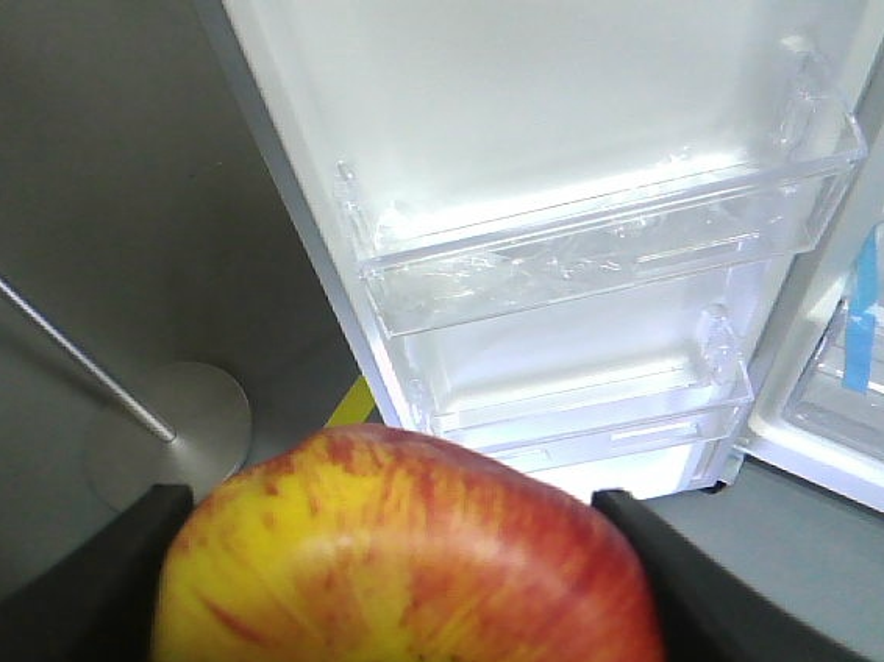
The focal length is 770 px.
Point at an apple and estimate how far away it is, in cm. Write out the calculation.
Position in the image: (381, 589)
Edge pixels: (160, 587), (647, 587)
Span in pixels = 647 − 160 = 487 px
True span ≈ 5.7 cm
Distance from the camera = focal length × true span / span in pixels = 770 × 5.7 / 487 = 9.0 cm
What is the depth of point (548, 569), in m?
0.085
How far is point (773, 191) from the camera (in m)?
0.441
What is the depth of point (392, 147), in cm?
46.2
